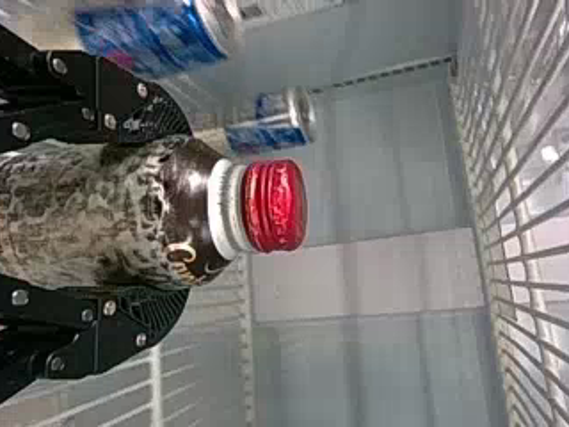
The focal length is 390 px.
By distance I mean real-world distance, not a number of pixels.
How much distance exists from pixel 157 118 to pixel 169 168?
30 millimetres

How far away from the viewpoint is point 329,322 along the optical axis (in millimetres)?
455

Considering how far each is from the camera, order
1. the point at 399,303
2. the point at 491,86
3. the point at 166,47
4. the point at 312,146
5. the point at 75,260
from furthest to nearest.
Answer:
the point at 312,146 > the point at 399,303 > the point at 491,86 > the point at 166,47 > the point at 75,260

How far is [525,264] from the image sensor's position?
0.753 ft

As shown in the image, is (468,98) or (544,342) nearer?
(544,342)

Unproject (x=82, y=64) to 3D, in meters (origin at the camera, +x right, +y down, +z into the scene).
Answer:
(-0.065, -0.048, 0.130)

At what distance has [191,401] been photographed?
36.6cm

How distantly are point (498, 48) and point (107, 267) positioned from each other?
0.803 feet

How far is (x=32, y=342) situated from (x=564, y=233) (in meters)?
0.42

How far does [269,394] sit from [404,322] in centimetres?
18.5

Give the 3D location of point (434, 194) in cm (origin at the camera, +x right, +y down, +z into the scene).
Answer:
(17.3, -2.2, 43.2)

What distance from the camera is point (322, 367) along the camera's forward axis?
453 mm

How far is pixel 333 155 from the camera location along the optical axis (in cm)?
48.1

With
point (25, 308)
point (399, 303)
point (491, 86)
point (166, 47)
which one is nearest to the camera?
point (25, 308)

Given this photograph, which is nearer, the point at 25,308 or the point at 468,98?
the point at 25,308

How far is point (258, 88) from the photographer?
0.46 metres

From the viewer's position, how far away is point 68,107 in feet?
0.41

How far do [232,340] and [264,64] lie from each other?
0.31m

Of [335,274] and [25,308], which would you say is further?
[335,274]

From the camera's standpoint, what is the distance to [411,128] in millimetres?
451

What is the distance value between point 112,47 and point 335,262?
321mm

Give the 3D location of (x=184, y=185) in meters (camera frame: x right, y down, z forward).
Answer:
(-0.036, -0.010, 0.145)

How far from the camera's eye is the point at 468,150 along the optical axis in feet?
1.32
